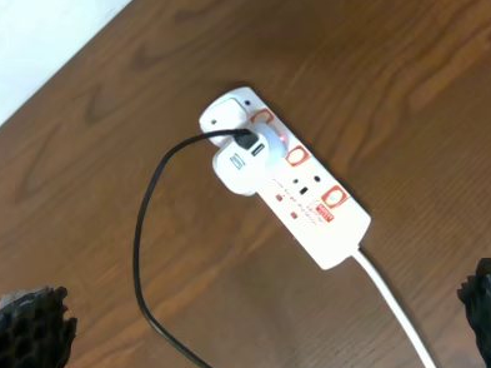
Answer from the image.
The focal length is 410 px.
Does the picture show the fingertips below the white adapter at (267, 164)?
yes
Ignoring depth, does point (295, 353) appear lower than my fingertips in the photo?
yes
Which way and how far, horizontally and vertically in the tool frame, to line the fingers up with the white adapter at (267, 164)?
right: 1.4 cm, down: 8.9 cm
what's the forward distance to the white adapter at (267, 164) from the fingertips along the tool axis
27.1 cm
